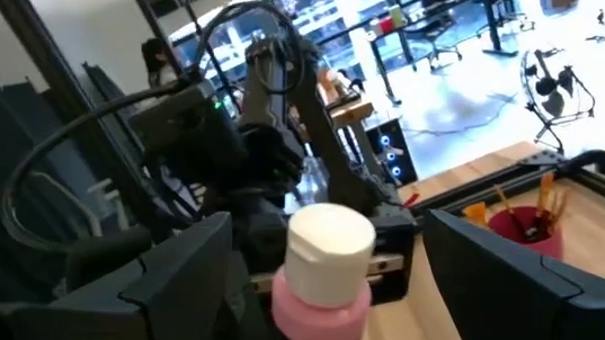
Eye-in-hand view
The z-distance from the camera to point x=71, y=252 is 0.5 feet.
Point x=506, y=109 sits 9.7 feet from the camera.
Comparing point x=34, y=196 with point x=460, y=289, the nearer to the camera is point x=460, y=289.
